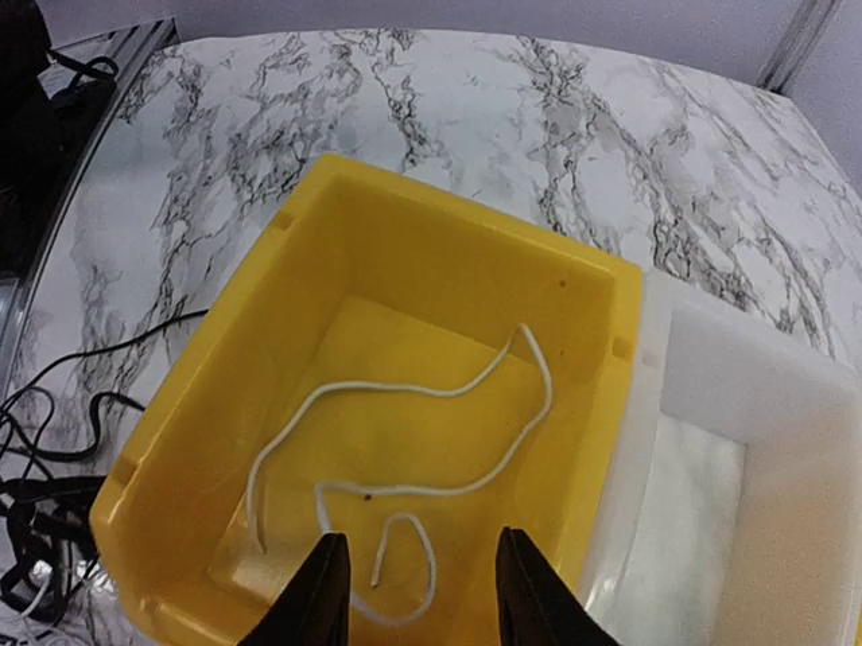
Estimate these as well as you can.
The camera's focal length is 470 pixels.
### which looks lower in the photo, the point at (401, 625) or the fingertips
the point at (401, 625)

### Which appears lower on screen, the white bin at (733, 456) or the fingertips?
the fingertips

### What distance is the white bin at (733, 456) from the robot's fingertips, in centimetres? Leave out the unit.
18.5

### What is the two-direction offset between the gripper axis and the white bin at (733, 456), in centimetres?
right 15.7, then down 5.8

